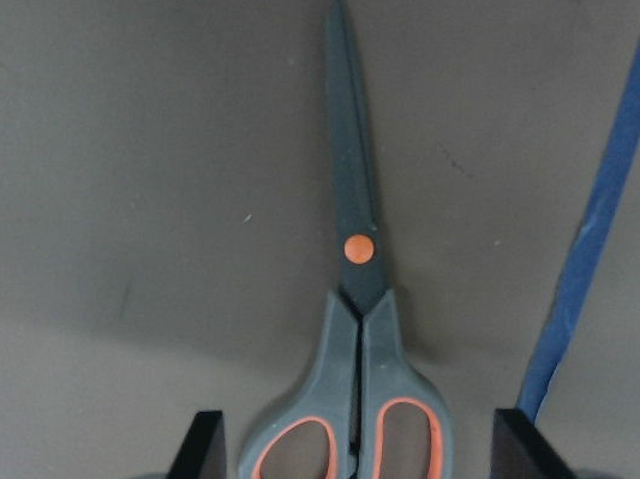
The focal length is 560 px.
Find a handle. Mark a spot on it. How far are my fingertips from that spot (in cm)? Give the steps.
Where the fingertips would meet: pixel (355, 473), depth ≈ 16.0 cm
Handle: pixel (390, 383), depth ≈ 19.8 cm
Ahead = object depth - fingertip depth = 19.8 - 16.0 = 3.8 cm
Right of the fingertips ≈ 1.5 cm
Down from the fingertips ≈ -1.8 cm
Distance = √(ahead² + right² + down²) = √(3.8² + 1.5² + (-1.8)²) = 4.5 cm
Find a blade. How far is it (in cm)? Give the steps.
Position in the image: (364, 285)
Opposite edges: (332, 158), (370, 155)
Size in pixels = √((370 - 332)² + (158 - 155)²) = 38 px
Real size ≈ 1.3 cm
Distance from the camera = focal length · real size / size in pixels = 560 · 1.3 / 38 = 19.2 cm
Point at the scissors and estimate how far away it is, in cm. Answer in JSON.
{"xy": [362, 361], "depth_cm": 20.4}
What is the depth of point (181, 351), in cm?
21.3
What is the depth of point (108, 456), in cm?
22.2
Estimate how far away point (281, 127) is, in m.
0.195
